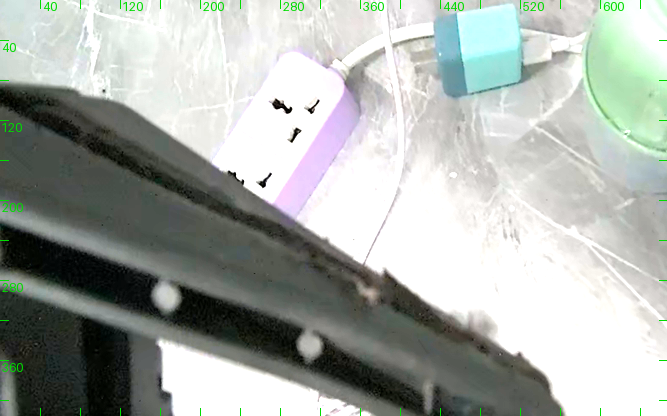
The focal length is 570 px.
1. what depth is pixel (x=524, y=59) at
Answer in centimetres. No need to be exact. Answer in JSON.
{"result_cm": 34}
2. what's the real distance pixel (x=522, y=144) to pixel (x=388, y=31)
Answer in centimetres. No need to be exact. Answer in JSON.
{"result_cm": 11}
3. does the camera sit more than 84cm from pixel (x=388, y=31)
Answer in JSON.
{"result": false}
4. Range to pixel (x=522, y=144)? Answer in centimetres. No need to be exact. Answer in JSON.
{"result_cm": 33}
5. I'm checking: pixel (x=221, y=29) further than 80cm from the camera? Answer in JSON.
{"result": false}
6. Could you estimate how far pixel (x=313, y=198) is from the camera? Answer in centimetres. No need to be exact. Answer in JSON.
{"result_cm": 36}
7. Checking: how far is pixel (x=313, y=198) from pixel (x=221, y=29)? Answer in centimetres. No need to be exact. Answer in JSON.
{"result_cm": 14}
